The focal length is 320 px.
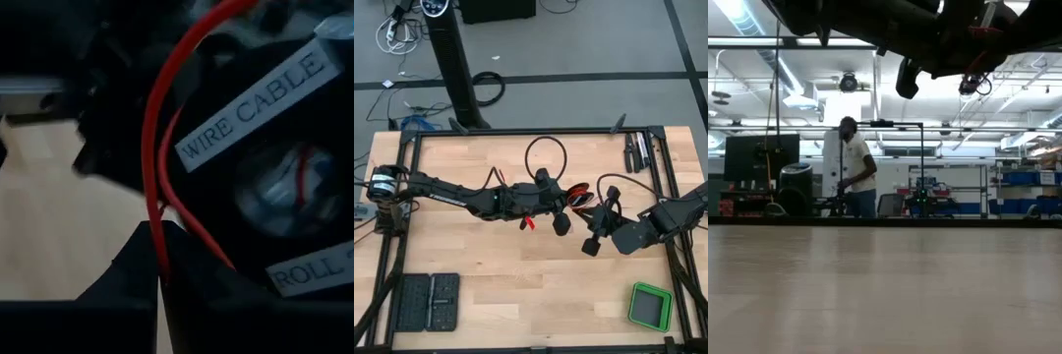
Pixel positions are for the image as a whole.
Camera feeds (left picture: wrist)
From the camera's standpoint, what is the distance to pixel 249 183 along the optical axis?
0.094m

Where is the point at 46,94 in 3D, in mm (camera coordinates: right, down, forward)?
(-42, -27, 97)

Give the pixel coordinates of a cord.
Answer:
(150, 167)

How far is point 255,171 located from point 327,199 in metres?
0.019

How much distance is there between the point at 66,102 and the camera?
11.1cm

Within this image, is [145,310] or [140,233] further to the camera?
[140,233]

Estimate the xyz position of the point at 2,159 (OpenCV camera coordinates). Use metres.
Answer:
(-0.062, -0.006, 0.106)

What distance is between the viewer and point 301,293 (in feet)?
0.300

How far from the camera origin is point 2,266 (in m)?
0.291

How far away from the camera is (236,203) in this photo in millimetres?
95

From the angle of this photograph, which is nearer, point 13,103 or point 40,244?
point 13,103

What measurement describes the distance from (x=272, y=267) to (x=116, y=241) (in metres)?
0.296

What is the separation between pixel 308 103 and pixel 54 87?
0.074 meters

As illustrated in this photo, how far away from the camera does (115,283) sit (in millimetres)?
62

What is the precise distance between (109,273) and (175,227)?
1.38 inches

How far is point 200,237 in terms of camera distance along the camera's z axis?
9.2 cm

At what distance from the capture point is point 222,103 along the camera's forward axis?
0.093 m
